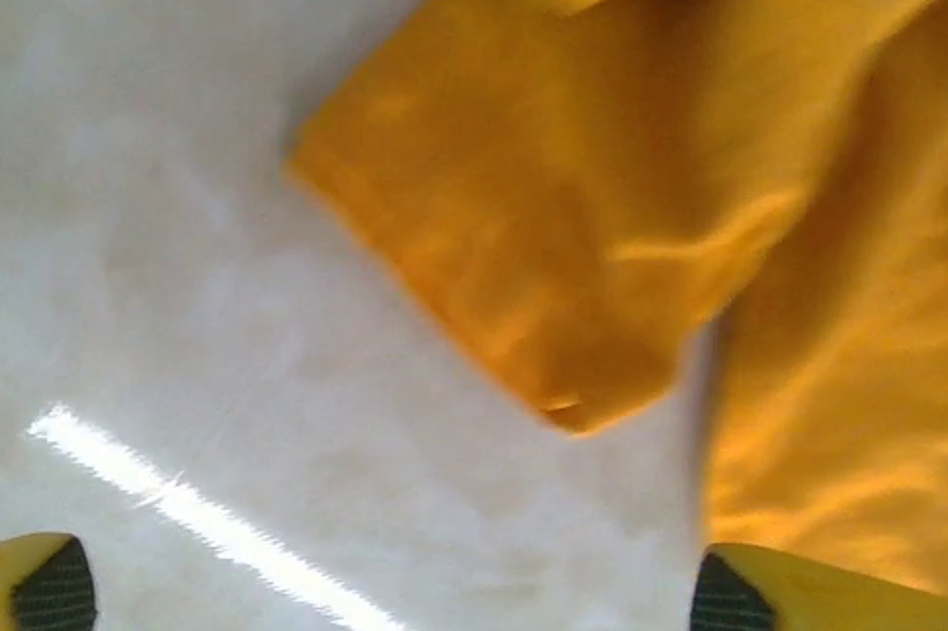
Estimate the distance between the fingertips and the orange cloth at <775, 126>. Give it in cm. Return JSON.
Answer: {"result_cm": 9.5}
